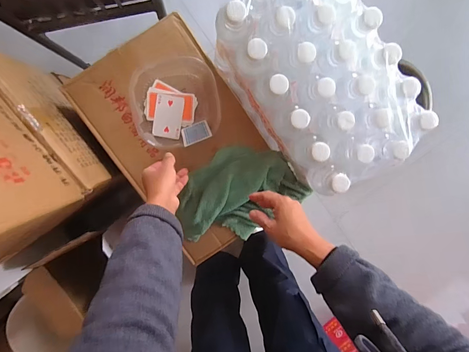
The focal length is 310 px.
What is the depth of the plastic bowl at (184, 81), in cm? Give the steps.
Opposite edges: (176, 56), (176, 147)
Actual size ≈ 18.1 cm
Size in the image = 147 - 56 = 91 px
Depth = focal length × actual size / size in the image = 310 × 18.1 / 91 = 61.7 cm
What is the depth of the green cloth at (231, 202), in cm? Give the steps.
Opposite edges: (179, 194), (311, 193)
Actual size ≈ 28.0 cm
Size in the image = √((311 - 179)² + (194 - 193)²) = 132 px
Depth = focal length × actual size / size in the image = 310 × 28.0 / 132 = 65.8 cm
